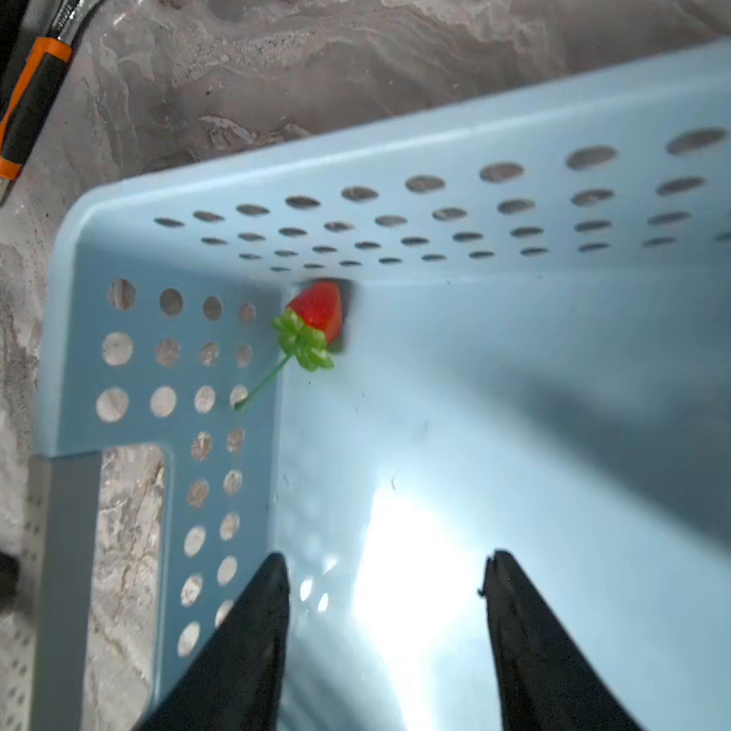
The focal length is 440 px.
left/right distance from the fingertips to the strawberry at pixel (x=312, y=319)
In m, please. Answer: Probably 0.031m to the left.
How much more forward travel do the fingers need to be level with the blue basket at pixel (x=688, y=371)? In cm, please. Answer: 4.3cm forward.
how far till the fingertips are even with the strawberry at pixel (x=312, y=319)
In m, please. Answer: 0.079m in the pointing direction.
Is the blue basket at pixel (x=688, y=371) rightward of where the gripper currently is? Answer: yes
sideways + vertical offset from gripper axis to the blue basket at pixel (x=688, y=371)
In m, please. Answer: It's 0.080m to the right and 0.024m up in the gripper's frame.
